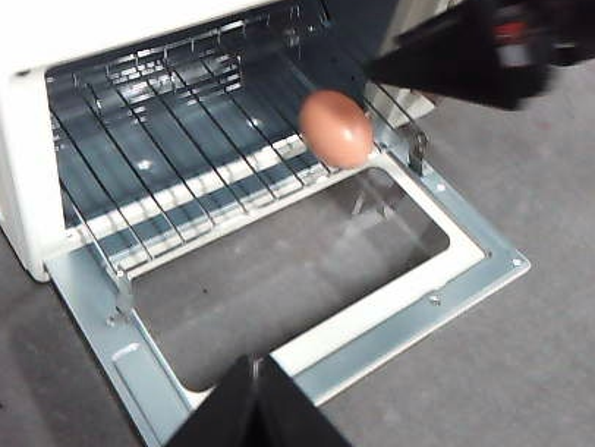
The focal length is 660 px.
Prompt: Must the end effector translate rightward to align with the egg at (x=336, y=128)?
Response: Yes.

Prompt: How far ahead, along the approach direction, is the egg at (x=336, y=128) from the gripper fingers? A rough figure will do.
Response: 34 centimeters or so.

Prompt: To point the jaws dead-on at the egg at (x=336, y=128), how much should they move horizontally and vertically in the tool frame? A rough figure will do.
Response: It's 5 centimeters right and 3 centimeters down in the gripper's frame.

